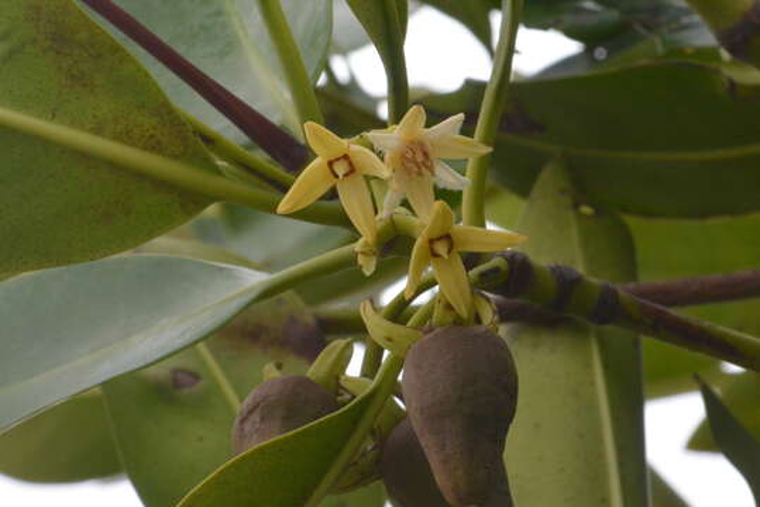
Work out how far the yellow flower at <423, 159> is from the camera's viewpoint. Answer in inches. 16.2
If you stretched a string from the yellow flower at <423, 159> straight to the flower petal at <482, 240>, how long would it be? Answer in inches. 0.8
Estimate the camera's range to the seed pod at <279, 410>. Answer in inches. 16.9
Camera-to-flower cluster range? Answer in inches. 16.3
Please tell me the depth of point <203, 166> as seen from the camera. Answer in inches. 17.9
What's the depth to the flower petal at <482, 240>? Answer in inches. 16.2
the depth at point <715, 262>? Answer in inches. 25.4
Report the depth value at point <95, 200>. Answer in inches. 17.8
